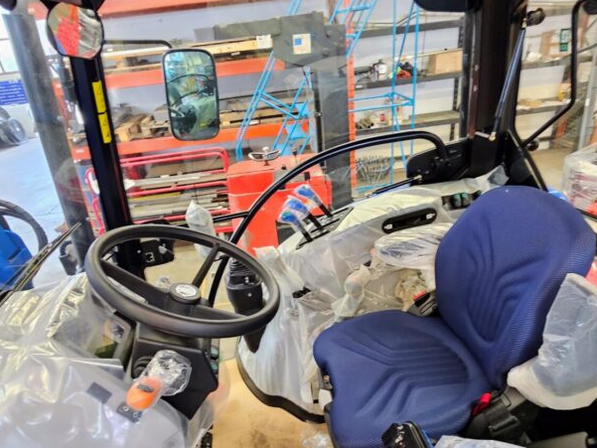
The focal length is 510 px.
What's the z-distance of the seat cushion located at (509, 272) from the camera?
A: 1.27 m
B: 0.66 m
A
